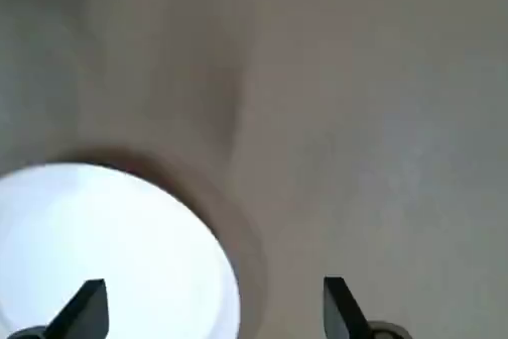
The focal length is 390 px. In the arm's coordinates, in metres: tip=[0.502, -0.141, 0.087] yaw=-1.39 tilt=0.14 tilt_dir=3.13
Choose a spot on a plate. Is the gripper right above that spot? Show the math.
Plate: at (89, 265)
Where the gripper would land: (230, 202)
Offset right in the image ≈ -0.093 m
Offset up in the image ≈ -0.045 m
Image right, in the arm's axes = (cos(yaw), sin(yaw)) = (cos(-1.39), sin(-1.39)) = (0.180, -0.984)
Image up, in the arm's axes = (-sin(yaw), cos(yaw)) = (0.984, 0.180)
Move = offset right × image right + offset up × image up = -0.093 × (0.180, -0.984) + (-0.045) × (0.984, 0.180) = (-0.061, 0.083) m
Target = tip + move = (0.502, -0.141) + (-0.061, 0.083) = (0.441, -0.058) m
Distance to move = √((-0.061)² + 0.083²) = 0.103 m
Lined up (within 0.02 m)? 0.103 ≥ 0.02, so no
